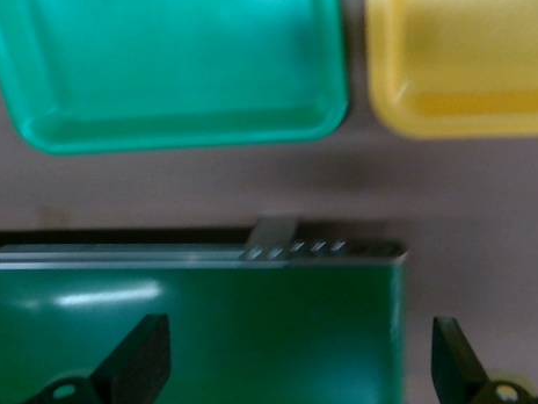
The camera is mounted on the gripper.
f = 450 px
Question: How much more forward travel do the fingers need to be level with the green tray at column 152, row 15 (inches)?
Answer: About 6.9 in along the axis.

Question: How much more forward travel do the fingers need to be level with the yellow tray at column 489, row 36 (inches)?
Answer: About 6.2 in along the axis.

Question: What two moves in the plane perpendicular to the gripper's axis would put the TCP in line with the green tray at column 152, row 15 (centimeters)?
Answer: The in-plane displacement from the gripper axis to the green tray at column 152, row 15 amounts to 11.8 cm to the left and 14.8 cm up.

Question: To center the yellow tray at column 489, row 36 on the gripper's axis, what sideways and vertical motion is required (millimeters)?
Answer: Shift 118 mm to the right and 131 mm up.

